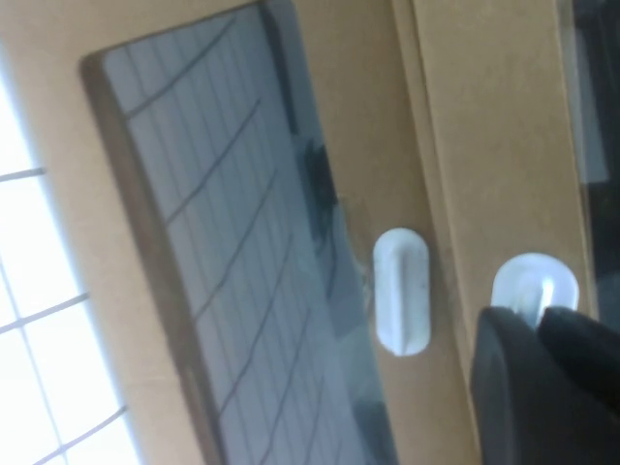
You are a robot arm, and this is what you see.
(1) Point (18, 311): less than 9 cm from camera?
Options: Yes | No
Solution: No
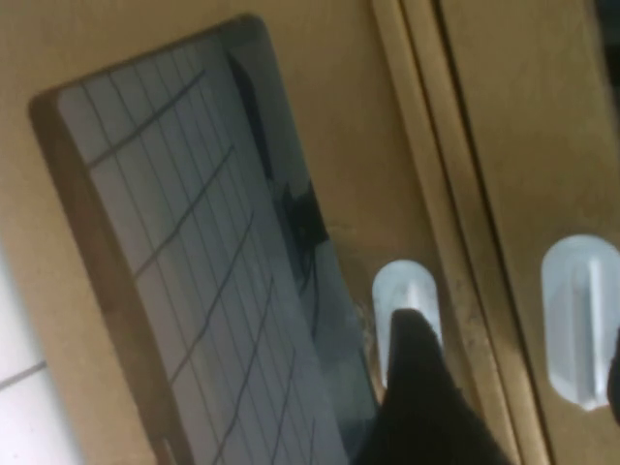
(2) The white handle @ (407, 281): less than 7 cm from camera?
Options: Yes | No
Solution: No
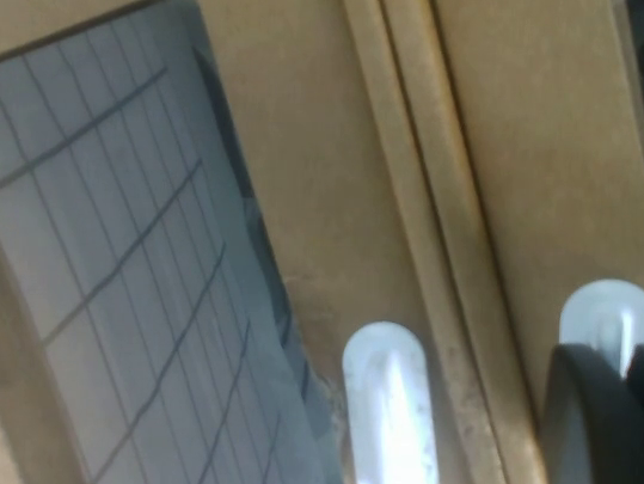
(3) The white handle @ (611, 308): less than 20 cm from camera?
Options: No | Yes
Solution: Yes
